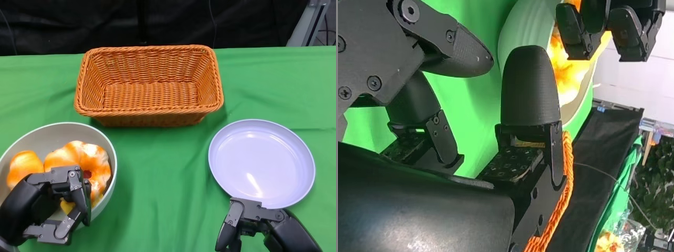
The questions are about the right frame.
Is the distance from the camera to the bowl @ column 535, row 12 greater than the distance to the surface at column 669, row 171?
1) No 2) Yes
1
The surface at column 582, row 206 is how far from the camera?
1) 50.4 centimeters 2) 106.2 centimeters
2
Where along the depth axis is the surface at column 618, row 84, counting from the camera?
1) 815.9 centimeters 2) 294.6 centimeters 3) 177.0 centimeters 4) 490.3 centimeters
2
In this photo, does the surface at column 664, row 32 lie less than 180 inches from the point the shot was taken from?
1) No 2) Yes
2
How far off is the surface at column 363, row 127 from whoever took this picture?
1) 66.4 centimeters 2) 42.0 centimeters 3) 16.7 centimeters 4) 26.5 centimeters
4
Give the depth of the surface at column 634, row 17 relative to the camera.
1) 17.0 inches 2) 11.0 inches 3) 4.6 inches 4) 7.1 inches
2
